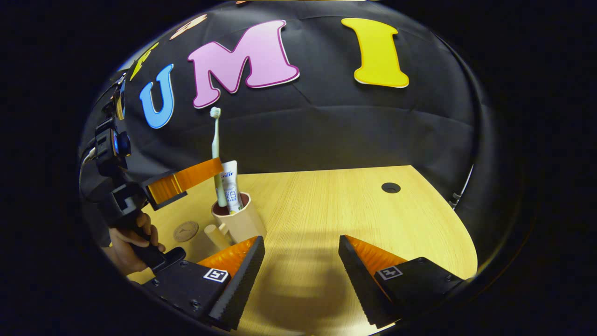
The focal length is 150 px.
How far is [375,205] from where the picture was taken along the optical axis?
28.9cm

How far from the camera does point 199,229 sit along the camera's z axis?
29.5 cm

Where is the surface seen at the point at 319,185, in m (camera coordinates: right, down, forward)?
(0.058, 0.041, 0.415)

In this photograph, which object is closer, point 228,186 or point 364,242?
point 364,242

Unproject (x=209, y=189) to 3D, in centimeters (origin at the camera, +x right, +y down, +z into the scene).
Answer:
(-35.5, 7.7, 51.4)

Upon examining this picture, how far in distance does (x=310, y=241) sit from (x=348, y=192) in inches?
6.86

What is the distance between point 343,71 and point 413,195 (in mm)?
394

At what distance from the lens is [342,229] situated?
0.250m

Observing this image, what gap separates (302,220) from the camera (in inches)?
11.56

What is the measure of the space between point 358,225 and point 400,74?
0.452m

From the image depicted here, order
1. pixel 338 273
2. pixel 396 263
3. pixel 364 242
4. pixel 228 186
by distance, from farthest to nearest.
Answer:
pixel 228 186 > pixel 338 273 > pixel 364 242 > pixel 396 263

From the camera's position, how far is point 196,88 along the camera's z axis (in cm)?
33.4

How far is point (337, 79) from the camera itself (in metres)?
0.312

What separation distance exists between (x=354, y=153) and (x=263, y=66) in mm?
397

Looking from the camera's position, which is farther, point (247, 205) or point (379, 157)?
point (379, 157)

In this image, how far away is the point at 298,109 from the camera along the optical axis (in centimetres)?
38.1

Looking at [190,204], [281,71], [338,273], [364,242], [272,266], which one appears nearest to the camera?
[364,242]

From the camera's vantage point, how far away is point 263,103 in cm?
37.7

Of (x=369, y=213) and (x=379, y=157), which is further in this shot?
(x=379, y=157)

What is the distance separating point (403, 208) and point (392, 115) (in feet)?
0.946

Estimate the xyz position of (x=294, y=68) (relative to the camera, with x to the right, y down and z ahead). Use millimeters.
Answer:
(-13, -307, 305)

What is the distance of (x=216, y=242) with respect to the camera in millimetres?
171

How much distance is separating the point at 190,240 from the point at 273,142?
40.2cm
